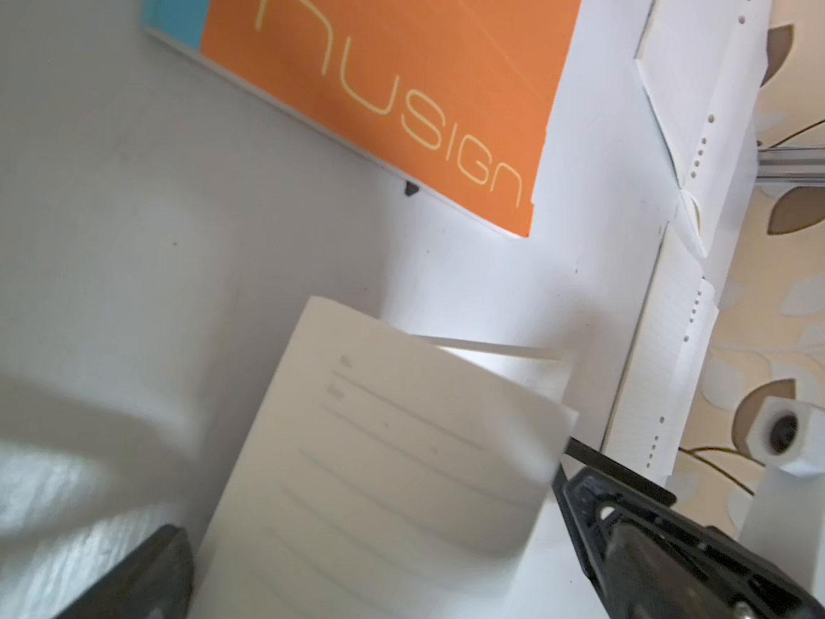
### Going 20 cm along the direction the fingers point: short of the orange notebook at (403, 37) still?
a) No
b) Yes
a) No

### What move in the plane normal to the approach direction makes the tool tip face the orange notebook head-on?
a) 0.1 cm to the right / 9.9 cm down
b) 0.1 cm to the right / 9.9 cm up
b) 0.1 cm to the right / 9.9 cm up

